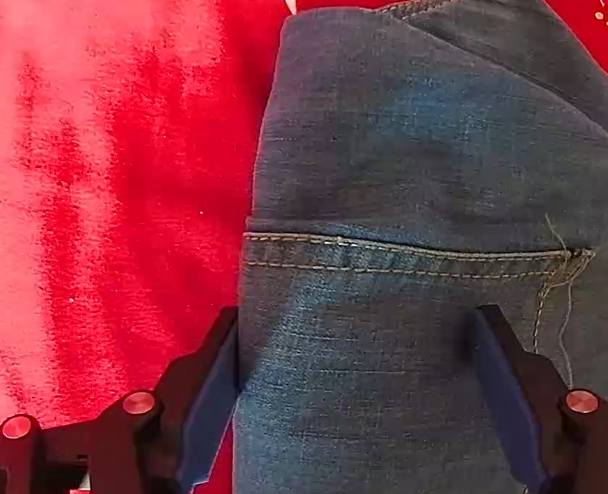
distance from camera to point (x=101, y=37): 11.8 centimetres
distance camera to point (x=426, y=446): 11.0 centimetres
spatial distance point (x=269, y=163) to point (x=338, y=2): 6.9 centimetres
